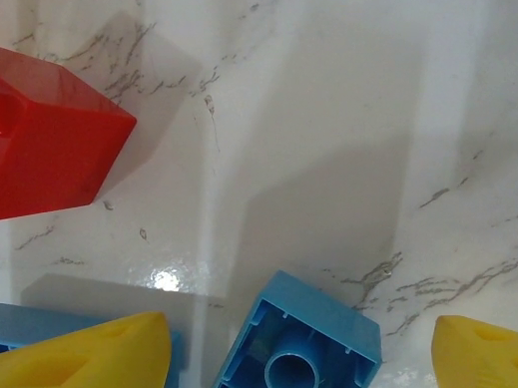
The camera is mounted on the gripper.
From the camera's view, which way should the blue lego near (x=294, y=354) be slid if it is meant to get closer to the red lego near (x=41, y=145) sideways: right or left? left
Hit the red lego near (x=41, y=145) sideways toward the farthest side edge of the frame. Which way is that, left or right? right
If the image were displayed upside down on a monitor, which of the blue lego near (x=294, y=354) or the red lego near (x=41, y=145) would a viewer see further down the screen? the red lego
